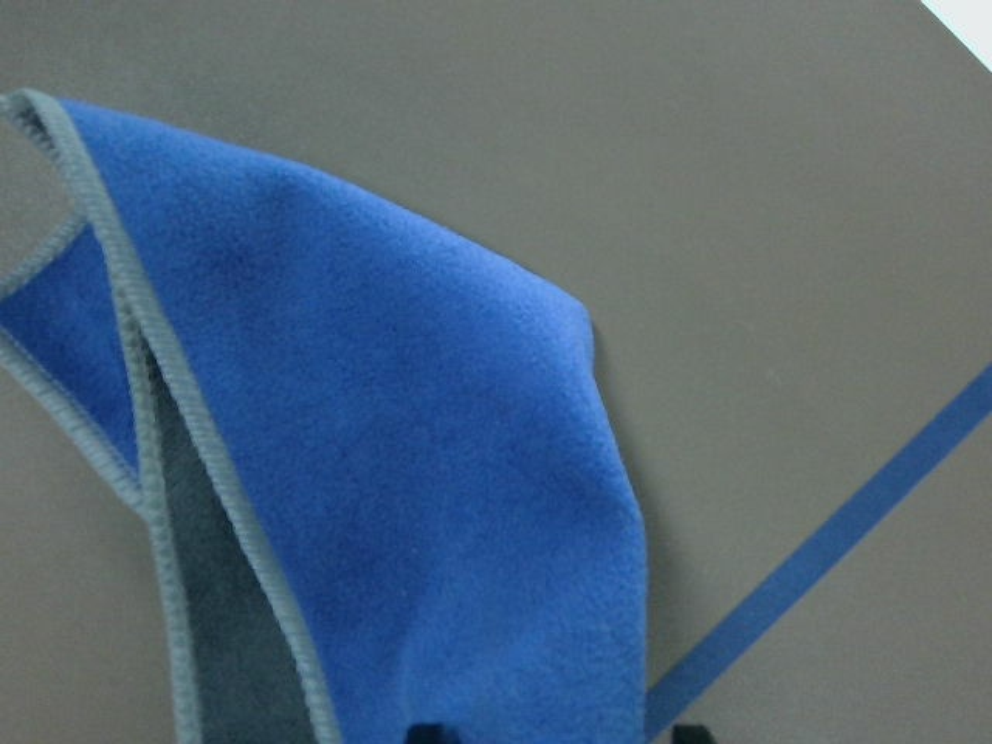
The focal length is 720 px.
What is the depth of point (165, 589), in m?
0.183
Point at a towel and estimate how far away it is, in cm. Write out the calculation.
Pixel: (343, 411)
Edge pixels: (53, 416), (606, 416)
Span in pixels = 606 - 53 = 553 px
Actual span: about 14.5 cm
Distance from the camera = focal length * actual span / span in pixels = 720 * 14.5 / 553 = 18.9 cm
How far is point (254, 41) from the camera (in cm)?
22.0
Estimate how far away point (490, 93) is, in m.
0.220
